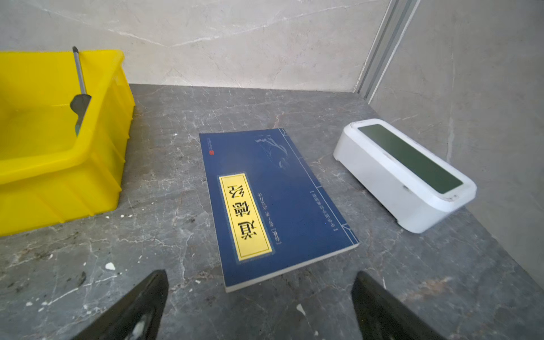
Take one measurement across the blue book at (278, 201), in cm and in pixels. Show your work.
Actual span ≈ 12.9 cm
Edge pixels: (212, 213), (326, 193)
Apparent span = √((326 − 212)² + (213 − 193)²) = 116 px
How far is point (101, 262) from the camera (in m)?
0.164
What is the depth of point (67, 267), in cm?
16.0
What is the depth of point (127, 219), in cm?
19.2
